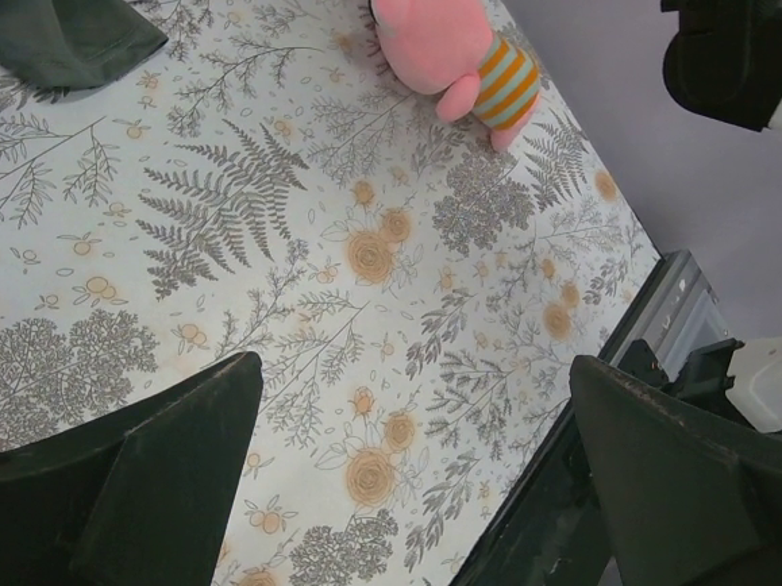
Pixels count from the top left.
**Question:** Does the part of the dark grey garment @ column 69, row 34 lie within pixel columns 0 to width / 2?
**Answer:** yes

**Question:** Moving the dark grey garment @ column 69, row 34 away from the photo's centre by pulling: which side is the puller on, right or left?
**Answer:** left

